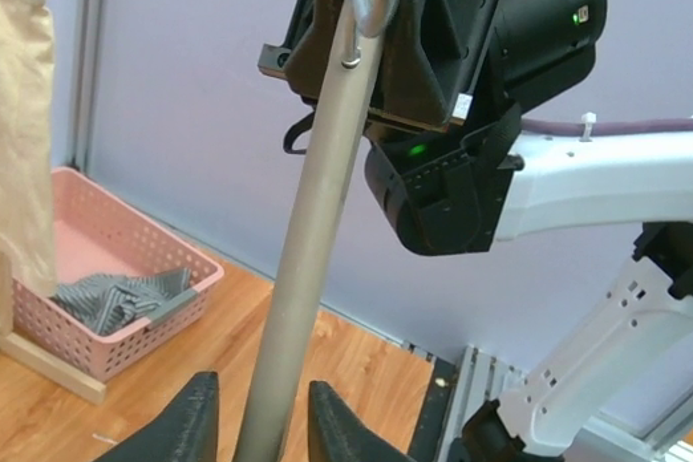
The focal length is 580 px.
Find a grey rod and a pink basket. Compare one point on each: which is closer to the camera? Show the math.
Grey rod: pixel (349, 82), depth ≈ 13.2 cm
Pink basket: pixel (110, 242), depth ≈ 80.4 cm
Compare the depths: 13.2 < 80.4
Answer: grey rod
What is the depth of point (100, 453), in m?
0.571
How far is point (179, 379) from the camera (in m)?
0.675
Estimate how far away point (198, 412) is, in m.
0.115
